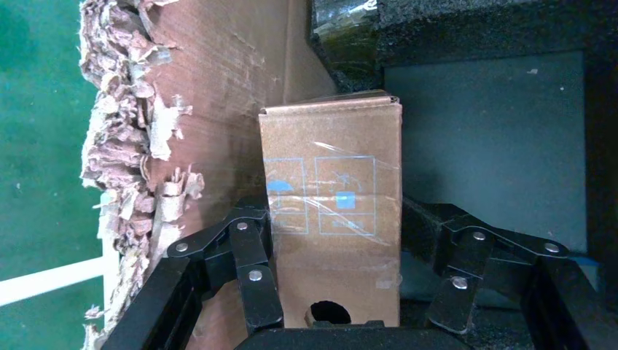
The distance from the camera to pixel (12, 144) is 36.2 centimeters.
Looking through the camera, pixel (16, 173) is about 36.8 centimeters away.
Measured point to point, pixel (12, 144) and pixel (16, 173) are 3.4 centimeters apart.
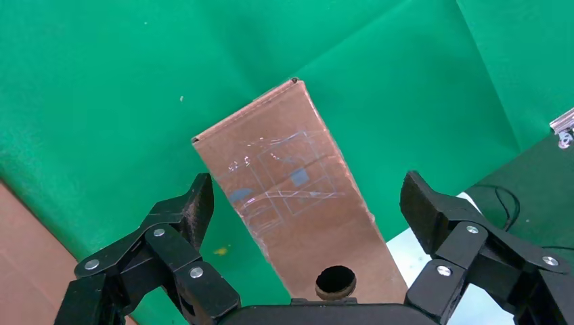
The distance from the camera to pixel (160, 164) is 29.0 centimeters.
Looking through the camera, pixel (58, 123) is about 26.4 centimeters away.
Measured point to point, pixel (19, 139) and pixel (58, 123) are 3.6 centimeters apart.
